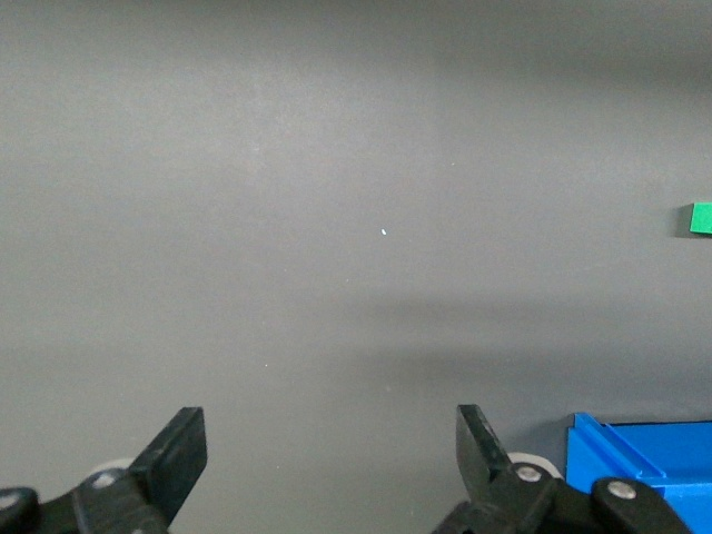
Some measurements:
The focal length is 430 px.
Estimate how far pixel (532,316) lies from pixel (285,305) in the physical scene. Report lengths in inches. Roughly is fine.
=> around 12 inches
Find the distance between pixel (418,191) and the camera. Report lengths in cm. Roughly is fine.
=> around 52 centimeters
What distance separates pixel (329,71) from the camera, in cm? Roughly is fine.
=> around 50 centimeters
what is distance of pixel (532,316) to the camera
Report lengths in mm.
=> around 543 millimeters
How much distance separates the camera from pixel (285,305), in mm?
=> around 538 millimeters
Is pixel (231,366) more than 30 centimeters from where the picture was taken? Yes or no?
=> yes
